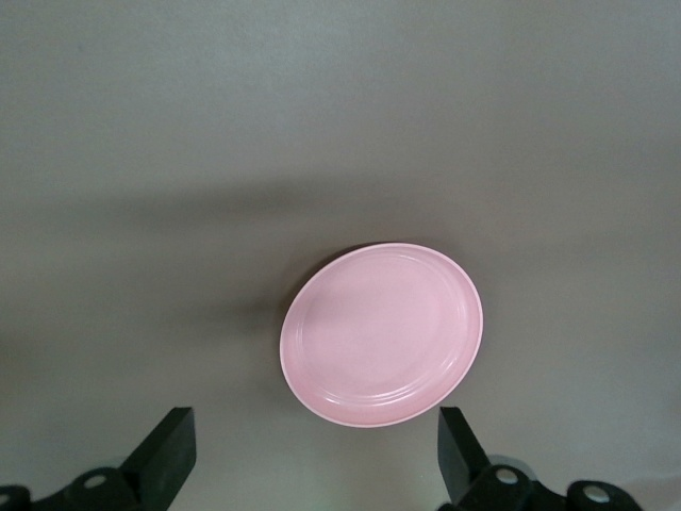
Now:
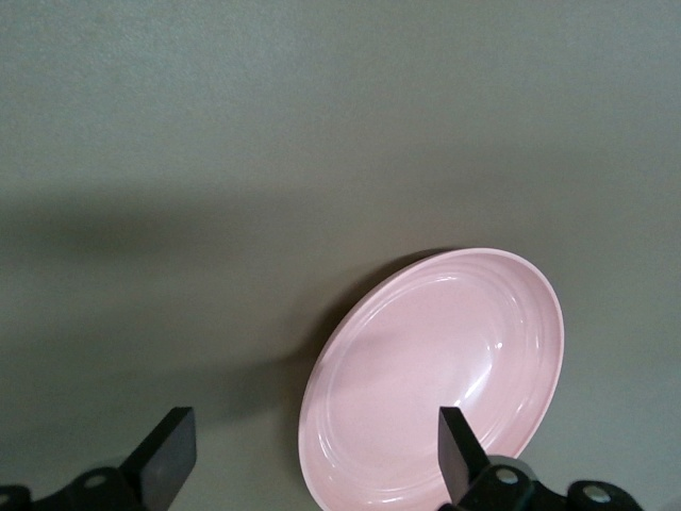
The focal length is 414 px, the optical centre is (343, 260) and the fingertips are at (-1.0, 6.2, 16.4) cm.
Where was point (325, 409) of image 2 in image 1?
[299, 336]
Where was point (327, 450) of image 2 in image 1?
[303, 365]
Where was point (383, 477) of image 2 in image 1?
[347, 391]
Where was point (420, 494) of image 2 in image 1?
[374, 408]
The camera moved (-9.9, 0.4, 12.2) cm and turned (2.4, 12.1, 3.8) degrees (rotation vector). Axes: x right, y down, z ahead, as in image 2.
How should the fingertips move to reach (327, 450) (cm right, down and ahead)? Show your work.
Same point in image 1: (303, 365)
Lens distortion: small
With the camera's turn undone = (303, 365) rotated by (-2.4, -12.1, -3.8) degrees = (219, 394)
Disparity in x = 219 − 327 = -108 px
Pixels from centre = 219 − 343 = -124 px
Depth = (focal length × move right − pixels from centre × move ahead) ÷ disparity = (414 × (-9.9) − (-124) × 12.2) ÷ (-108) = (-4098.6 − (-1512.8)) ÷ (-108) = -2585.8 ÷ (-108) = 23.9 cm
Right of the camera = (x − centre x) × depth ÷ focal length = (327 − 343) × 23.9 ÷ 414 = -0.9 cm
Down from the camera = (y − centre y) × depth ÷ focal length = (450 − 260) × 23.9 ÷ 414 = 11.0 cm
From the fingertips = (right, down, depth) − fingertips = (-0.9, 11.0, 23.9) − (-1.0, 6.2, 16.4) = (0.1, 4.8, 7.5) cm
Between the fingers? no
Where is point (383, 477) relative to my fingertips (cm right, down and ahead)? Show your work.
Same point in image 1: (347, 391)
Lens distortion: small
With the camera's turn undone = (347, 391) rotated by (-2.4, -12.1, -3.8) degrees = (268, 415)
Disparity in x = 268 − 383 = -115 px
Pixels from centre = 268 − 343 = -75 px
Depth = (focal length × move right − pixels from centre × move ahead) ÷ disparity = (414 × (-9.9) − (-75) × 12.2) ÷ (-115) = (-4098.6 − (-915)) ÷ (-115) = -3183.6 ÷ (-115) = 27.7 cm
Right of the camera ≈ 2.7 cm
Down from the camera ≈ 14.7 cm
From the fingertips = (right, down, depth) − fingertips = (2.7, 14.7, 27.7) − (-1.0, 6.2, 16.4) = (3.7, 8.5, 11.3) cm
Between the fingers? no
